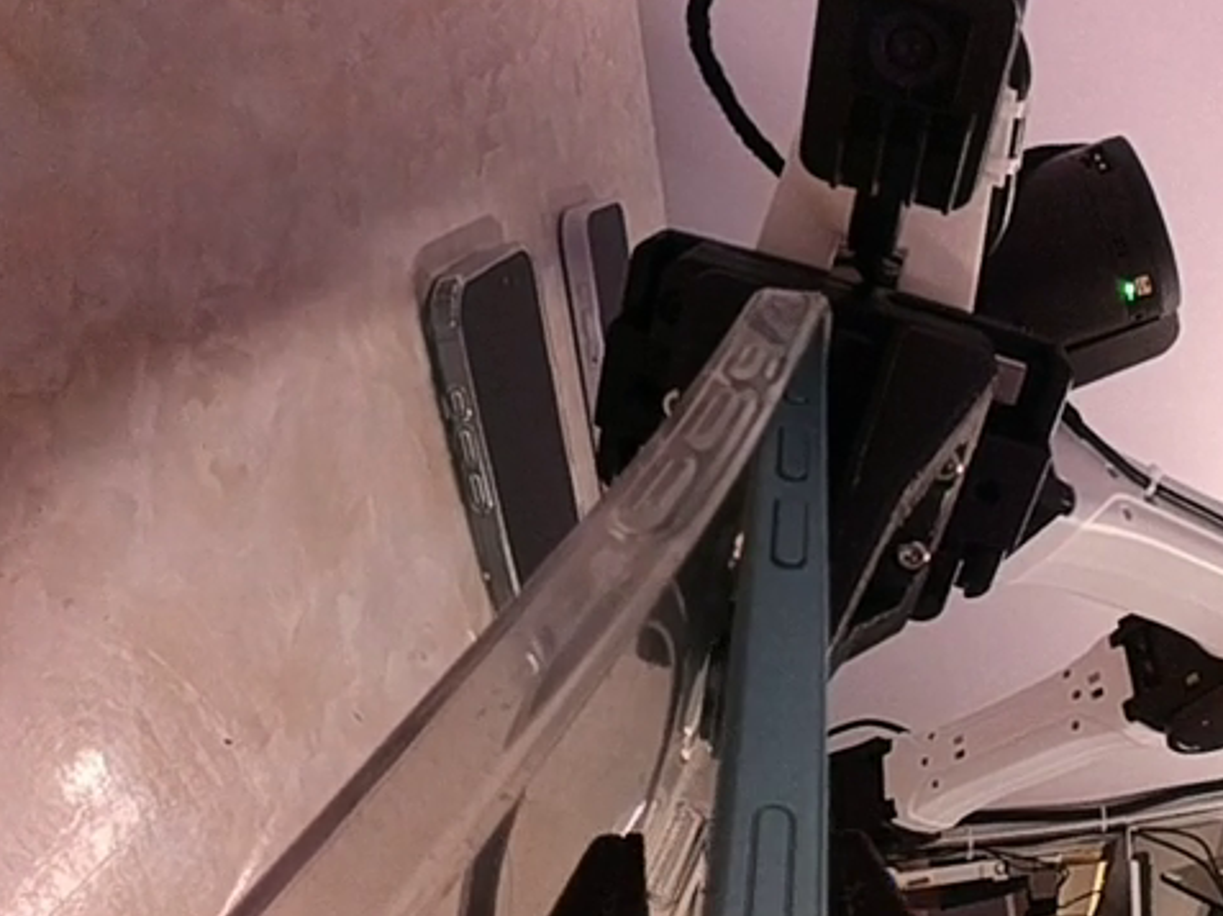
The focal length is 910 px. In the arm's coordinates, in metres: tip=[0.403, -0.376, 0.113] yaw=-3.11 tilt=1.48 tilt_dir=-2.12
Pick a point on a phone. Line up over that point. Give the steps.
Phone: pixel (485, 316)
Spot straight below the gripper: (83, 809)
Offset right in the picture ≈ 0.097 m
Offset up in the picture ≈ 0.162 m
Picture right, in the arm's axes = (cos(yaw), sin(yaw)) = (cos(-3.11), sin(-3.11)) = (-1.000, -0.032)
Picture up, in the arm's axes = (-sin(yaw), cos(yaw)) = (0.032, -1.000)
Move = offset right × picture right + offset up × picture up = 0.097 × (-1.000, -0.032) + 0.162 × (0.032, -1.000) = (-0.092, -0.165) m
Goal = tip + move = (0.403, -0.376) + (-0.092, -0.165) = (0.311, -0.541) m
Distance to move = √((-0.092)² + (-0.165)²) = 0.189 m
Already lined up (within 0.02 m)? 0.189 ≥ 0.02, so no
